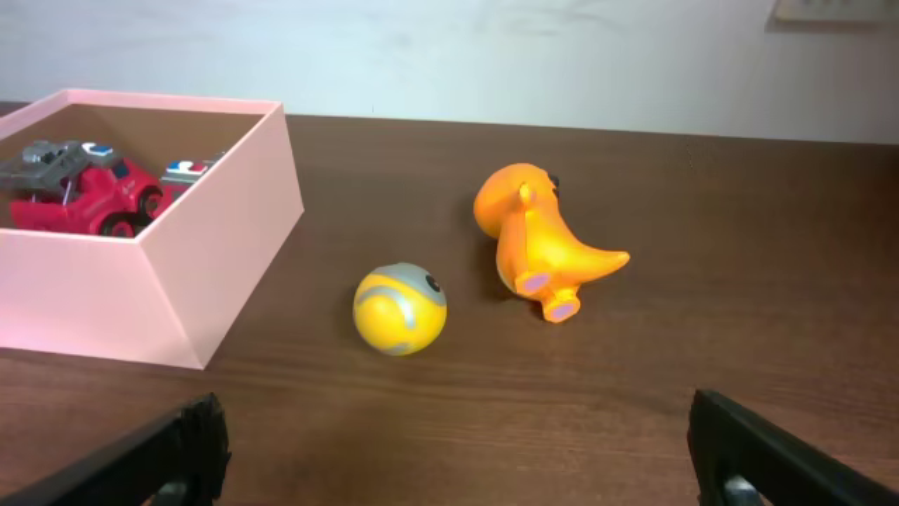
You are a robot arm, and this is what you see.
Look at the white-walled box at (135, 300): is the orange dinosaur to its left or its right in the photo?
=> right
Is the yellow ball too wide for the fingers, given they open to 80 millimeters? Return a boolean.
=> false
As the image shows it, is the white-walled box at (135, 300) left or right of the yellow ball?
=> left
